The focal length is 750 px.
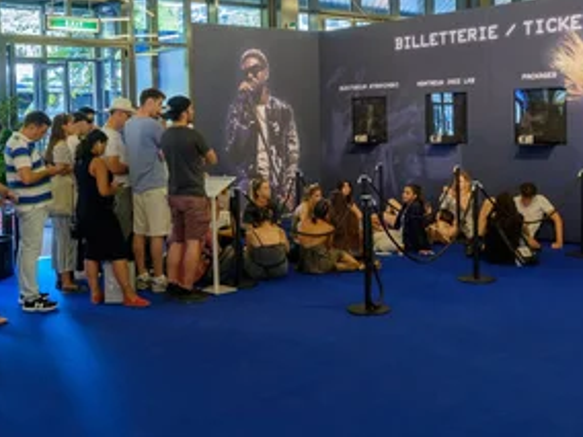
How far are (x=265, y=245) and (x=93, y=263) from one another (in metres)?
1.56

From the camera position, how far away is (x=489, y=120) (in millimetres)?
9084

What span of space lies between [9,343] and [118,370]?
3.41ft

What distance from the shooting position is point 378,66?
1032 centimetres

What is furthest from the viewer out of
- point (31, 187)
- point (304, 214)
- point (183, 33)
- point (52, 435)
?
point (183, 33)

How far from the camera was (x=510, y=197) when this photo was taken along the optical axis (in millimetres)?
7534

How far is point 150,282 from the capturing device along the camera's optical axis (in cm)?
658

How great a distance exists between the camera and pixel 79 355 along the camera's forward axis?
472cm

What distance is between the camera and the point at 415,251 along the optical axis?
805 centimetres

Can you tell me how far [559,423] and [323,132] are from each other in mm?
7972

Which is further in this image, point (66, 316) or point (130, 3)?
point (130, 3)

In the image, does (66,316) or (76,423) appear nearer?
(76,423)

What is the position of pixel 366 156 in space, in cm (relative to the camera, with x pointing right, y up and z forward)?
(106, 88, 1060)

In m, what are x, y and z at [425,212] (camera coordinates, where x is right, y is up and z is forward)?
(1.47, 0.08, 8.22)

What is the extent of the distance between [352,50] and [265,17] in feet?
10.0

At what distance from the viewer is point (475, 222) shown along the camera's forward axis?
21.7 feet

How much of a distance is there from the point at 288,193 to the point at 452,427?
7531 millimetres

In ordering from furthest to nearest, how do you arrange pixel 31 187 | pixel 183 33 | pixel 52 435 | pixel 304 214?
pixel 183 33
pixel 304 214
pixel 31 187
pixel 52 435

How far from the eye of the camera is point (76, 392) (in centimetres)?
410

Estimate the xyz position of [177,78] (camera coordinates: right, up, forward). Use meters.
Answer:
(-1.43, 1.75, 9.23)

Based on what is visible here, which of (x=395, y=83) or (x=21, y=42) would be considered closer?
(x=21, y=42)

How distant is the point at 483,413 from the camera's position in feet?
12.3

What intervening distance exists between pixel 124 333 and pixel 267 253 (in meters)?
1.88
